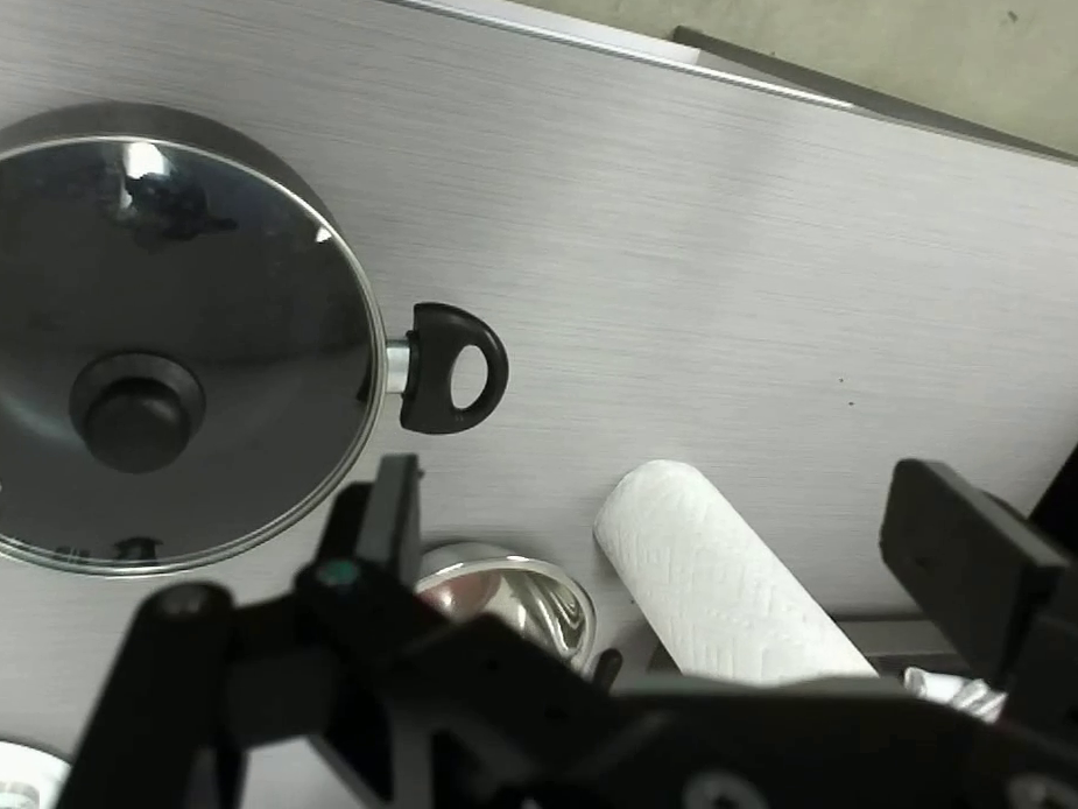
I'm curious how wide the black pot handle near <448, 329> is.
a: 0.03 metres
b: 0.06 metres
b
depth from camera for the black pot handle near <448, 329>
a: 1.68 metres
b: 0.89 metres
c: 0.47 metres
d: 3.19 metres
c
